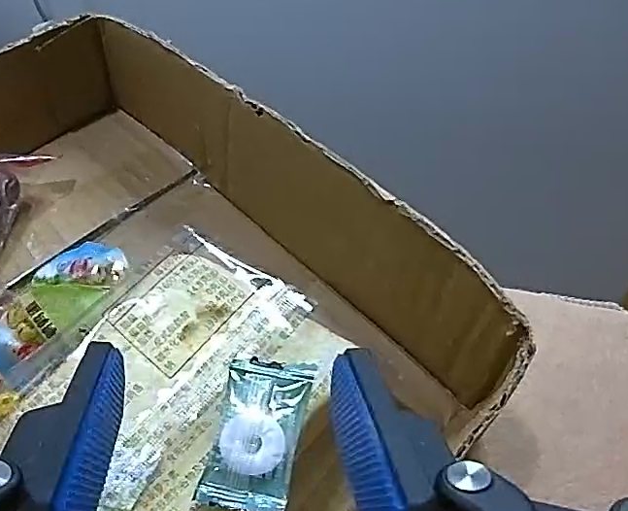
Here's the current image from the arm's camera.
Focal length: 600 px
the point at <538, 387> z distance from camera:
0.225m
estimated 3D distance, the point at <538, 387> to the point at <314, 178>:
0.122m
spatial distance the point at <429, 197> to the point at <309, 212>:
0.545m
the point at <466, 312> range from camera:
0.191m
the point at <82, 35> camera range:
0.271m
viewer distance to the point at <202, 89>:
0.244m
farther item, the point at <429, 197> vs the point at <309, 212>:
the point at <429, 197>
